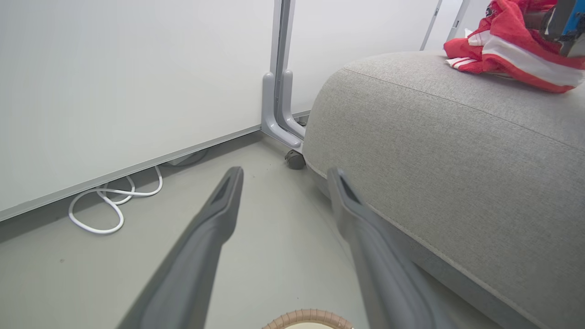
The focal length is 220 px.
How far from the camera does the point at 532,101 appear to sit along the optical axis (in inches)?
10.60

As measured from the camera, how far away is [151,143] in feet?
1.625

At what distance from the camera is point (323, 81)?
0.846 metres

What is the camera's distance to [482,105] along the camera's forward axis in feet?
0.912

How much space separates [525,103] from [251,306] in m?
0.493

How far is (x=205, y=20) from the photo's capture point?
0.452 meters

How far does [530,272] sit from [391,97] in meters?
0.285

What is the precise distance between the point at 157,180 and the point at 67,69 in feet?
1.002

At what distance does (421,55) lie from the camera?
42.3 centimetres

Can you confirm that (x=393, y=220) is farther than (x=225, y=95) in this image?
No

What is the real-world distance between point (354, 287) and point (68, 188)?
583 mm

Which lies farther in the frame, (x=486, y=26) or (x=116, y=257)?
(x=116, y=257)

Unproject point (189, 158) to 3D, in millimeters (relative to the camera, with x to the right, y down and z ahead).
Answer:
(-304, 2, 651)

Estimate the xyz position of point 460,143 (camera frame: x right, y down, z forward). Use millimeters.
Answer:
(215, -19, 283)

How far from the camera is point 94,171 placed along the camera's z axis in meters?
0.437

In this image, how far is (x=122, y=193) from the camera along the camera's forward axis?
1.676 ft

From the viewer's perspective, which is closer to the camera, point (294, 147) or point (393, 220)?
point (393, 220)

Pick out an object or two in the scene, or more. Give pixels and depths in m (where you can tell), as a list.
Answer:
- white cable [114, 200]
- seat [434, 136]: 0.302 m
